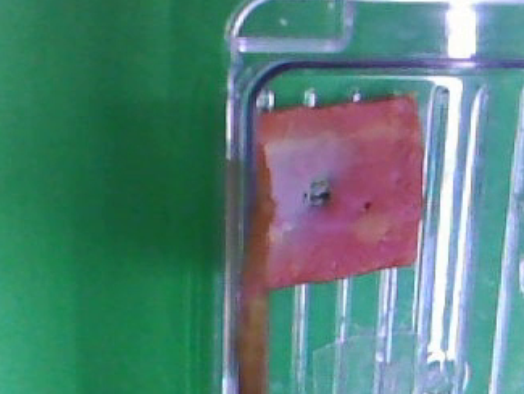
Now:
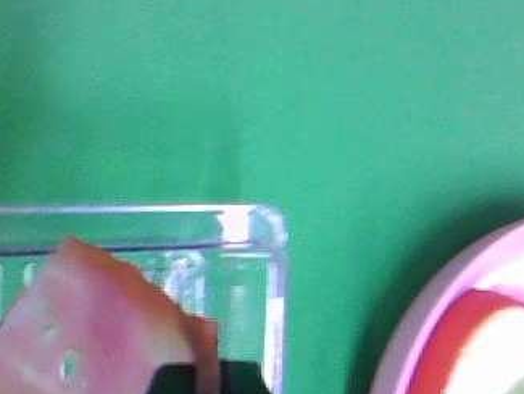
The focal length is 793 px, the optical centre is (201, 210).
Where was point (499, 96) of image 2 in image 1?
out of view
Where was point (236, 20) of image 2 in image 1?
out of view
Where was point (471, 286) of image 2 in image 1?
out of view
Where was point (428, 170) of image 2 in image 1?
out of view
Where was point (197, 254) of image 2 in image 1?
out of view
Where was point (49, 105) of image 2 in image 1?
out of view
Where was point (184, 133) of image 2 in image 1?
out of view
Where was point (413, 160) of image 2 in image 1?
out of view
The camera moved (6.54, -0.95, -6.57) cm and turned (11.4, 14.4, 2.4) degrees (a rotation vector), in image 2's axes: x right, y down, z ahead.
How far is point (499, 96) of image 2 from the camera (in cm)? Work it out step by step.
Same point in image 1: out of view, so can't triangulate
Depth by eye ≈ 35.1 cm
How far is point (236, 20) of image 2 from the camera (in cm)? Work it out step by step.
Same point in image 1: out of view, so can't triangulate
Depth by eye ≈ 29.3 cm
